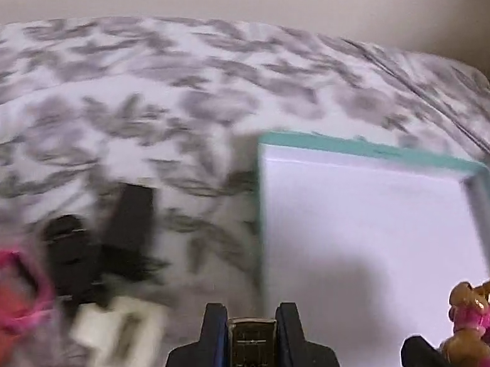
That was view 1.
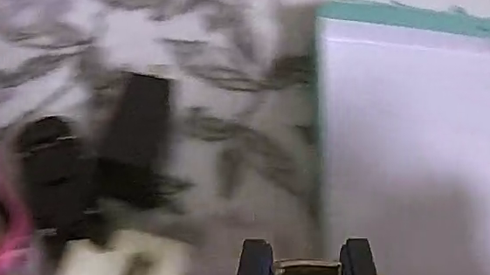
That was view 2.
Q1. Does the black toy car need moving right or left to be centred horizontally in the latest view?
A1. right

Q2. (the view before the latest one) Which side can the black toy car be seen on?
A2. left

